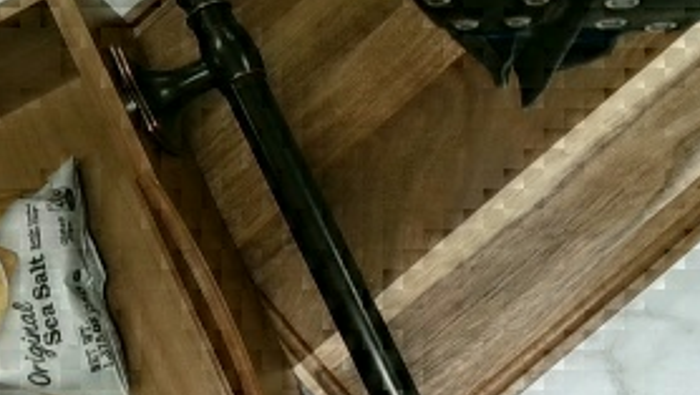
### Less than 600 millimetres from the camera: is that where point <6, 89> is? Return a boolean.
True

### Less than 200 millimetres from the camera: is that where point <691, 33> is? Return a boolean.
False

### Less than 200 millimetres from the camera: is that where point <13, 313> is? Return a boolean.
False

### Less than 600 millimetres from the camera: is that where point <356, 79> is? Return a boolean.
True

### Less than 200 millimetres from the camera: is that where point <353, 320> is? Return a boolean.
False

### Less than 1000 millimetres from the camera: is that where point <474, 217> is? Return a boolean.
True

